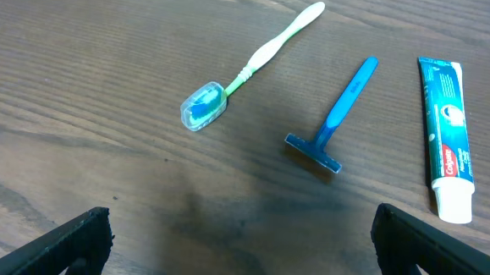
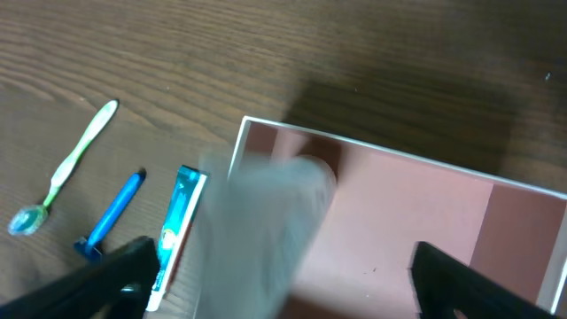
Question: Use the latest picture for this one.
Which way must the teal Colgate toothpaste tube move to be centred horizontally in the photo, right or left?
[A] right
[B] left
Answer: [A] right

